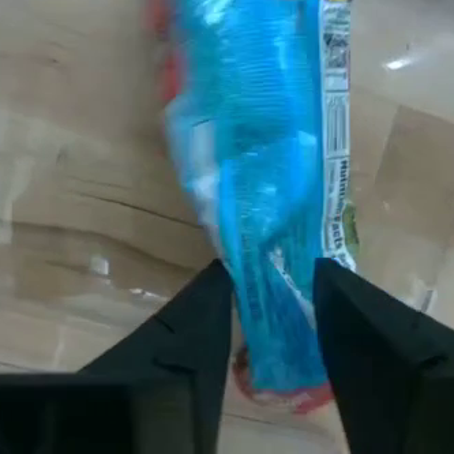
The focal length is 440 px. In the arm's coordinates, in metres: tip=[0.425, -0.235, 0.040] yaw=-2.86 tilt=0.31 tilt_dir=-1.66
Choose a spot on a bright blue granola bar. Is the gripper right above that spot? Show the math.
Bright blue granola bar: pixel (255, 141)
Spot straight below the gripper: (284, 285)
Offset right in the image ≈ -0.008 m
Offset up in the image ≈ 0.035 m
Image right, in the arm's axes = (cos(yaw), sin(yaw)) = (cos(-2.86), sin(-2.86)) = (-0.961, -0.278)
Image up, in the arm's axes = (-sin(yaw), cos(yaw)) = (0.278, -0.961)
Move = offset right × image right + offset up × image up = -0.008 × (-0.961, -0.278) + 0.035 × (0.278, -0.961) = (0.017, -0.031) m
Target = tip + move = (0.425, -0.235) + (0.017, -0.031) = (0.442, -0.266) m
Distance to move = √(0.017² + (-0.031)²) = 0.035 m
Lined up (within 0.02 m)? 0.035 ≥ 0.02, so no
